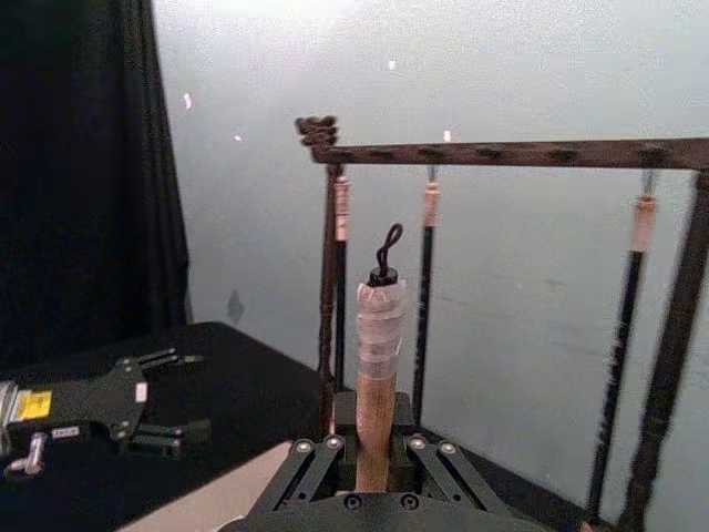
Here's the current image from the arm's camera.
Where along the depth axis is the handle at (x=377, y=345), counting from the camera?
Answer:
Approx. 12.3 cm
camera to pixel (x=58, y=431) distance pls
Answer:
Approx. 34.3 cm
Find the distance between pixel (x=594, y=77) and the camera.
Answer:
Approx. 36.4 cm
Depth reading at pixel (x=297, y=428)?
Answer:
Approx. 55.1 cm
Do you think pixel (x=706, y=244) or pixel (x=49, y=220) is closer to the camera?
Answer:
Pixel (x=706, y=244)
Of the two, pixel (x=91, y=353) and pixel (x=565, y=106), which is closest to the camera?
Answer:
Pixel (x=565, y=106)
